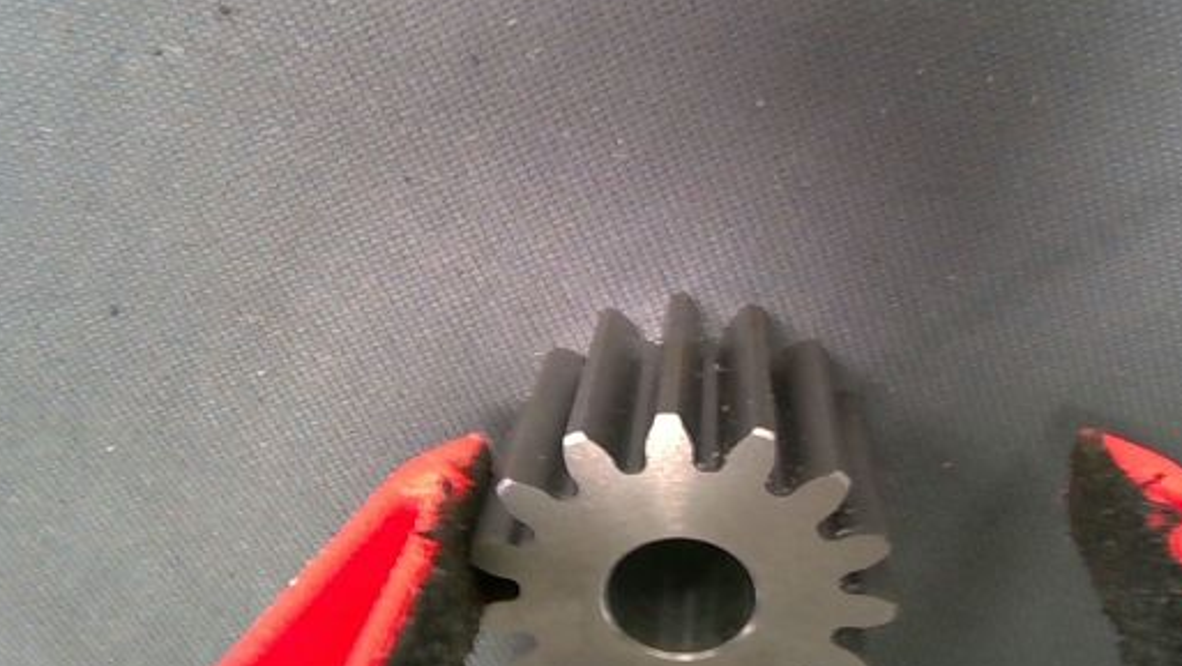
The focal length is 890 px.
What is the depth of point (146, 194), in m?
0.10
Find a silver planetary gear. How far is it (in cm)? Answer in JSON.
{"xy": [683, 531], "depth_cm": 8.1}
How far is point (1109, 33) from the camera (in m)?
0.09
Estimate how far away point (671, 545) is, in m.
0.10
